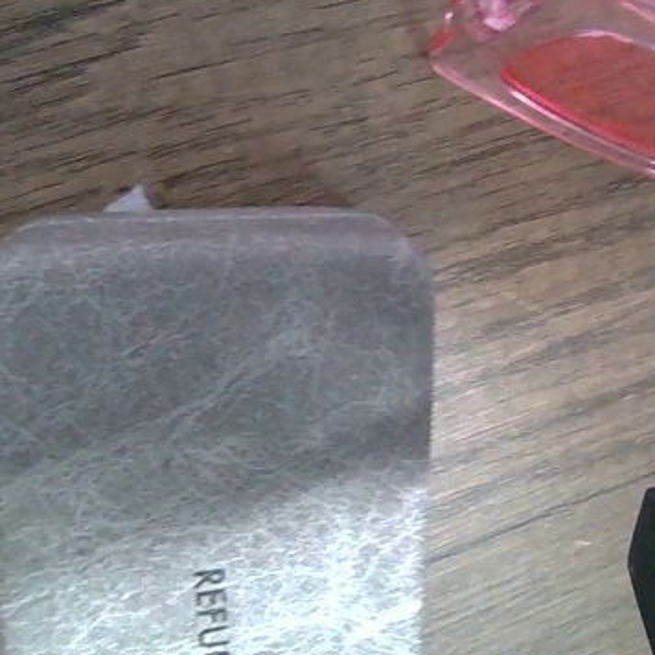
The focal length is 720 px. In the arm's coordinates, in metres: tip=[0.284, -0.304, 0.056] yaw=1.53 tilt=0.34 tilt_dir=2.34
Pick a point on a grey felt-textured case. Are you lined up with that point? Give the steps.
Grey felt-textured case: at (203, 379)
Where the gripper would land: (286, 493)
Offset right in the picture ≈ -0.012 m
Offset up in the picture ≈ 0.019 m
Picture right, in the arm's axes = (cos(yaw), sin(yaw)) = (cos(1.53), sin(1.53)) = (0.041, 0.999)
Picture up, in the arm's axes = (-sin(yaw), cos(yaw)) = (-0.999, 0.041)
Move = offset right * picture right + offset up * picture up = -0.012 * (0.041, 0.999) + 0.019 * (-0.999, 0.041) = (-0.019, -0.011) m
Target = tip + move = (0.284, -0.304) + (-0.019, -0.011) = (0.265, -0.315) m
Length of the move = sqrt((-0.019)^2 + (-0.011)^2) = 0.022 m
Lined up (within 0.02 m)? 0.022 >= 0.02, so no
